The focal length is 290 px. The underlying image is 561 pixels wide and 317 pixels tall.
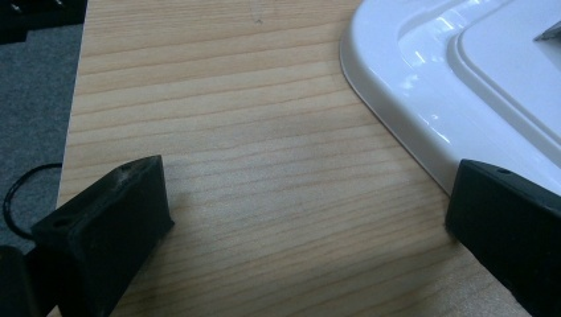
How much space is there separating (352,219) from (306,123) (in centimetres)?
4.1

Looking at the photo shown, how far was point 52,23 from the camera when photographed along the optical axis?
0.981m

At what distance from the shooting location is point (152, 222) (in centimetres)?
7.8

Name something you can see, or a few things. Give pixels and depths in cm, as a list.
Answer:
- white lid (425, 79): 10.8 cm

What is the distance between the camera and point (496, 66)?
0.383 feet

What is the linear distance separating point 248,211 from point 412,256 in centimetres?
5.7

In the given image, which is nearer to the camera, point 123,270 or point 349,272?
point 123,270

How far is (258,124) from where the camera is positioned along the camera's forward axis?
11.5cm

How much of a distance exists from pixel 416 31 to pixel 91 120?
0.142 meters

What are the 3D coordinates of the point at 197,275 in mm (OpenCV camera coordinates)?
(-27, 38, 92)

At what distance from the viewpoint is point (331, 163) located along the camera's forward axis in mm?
108

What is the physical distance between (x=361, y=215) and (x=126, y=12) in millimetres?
145

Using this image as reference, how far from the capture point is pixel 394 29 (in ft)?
0.386

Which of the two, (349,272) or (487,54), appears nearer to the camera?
(349,272)

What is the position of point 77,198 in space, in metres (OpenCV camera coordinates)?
(-0.046, 0.009, 0.064)

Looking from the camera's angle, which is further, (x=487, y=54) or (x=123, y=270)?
(x=487, y=54)

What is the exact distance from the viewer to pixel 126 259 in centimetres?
6.7

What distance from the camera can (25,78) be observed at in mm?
901
